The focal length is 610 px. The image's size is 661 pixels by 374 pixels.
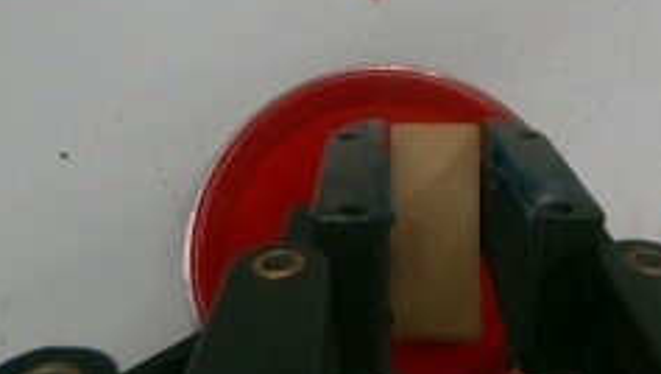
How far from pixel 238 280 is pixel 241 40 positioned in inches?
3.76

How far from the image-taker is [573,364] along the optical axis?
0.08 m

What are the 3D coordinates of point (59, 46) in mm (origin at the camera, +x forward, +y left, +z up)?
(165, 68, 36)

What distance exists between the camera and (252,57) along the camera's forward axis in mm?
155

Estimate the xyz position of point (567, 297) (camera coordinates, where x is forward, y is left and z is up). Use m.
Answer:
(0.080, -0.033, -0.015)

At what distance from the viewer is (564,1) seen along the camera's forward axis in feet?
0.48

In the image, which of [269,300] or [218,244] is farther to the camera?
[218,244]

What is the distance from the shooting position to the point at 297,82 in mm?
151

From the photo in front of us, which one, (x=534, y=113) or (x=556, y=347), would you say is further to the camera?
(x=534, y=113)

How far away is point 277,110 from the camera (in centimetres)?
13.2

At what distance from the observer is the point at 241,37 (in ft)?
0.52

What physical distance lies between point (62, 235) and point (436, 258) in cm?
9.4

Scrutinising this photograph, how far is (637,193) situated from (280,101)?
8.2cm

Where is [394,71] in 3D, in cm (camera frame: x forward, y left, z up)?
(13.2, -1.4, 2.5)

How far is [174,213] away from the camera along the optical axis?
0.15m

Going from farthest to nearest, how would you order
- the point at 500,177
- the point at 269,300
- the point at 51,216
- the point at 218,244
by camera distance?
the point at 51,216 → the point at 218,244 → the point at 500,177 → the point at 269,300

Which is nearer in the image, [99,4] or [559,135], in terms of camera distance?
[559,135]

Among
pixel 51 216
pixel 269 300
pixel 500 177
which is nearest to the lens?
pixel 269 300

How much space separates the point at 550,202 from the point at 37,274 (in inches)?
4.70

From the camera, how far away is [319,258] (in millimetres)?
79

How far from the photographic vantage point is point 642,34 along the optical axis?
141mm

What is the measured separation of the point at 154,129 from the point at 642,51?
120 millimetres

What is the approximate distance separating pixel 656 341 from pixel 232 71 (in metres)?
0.12
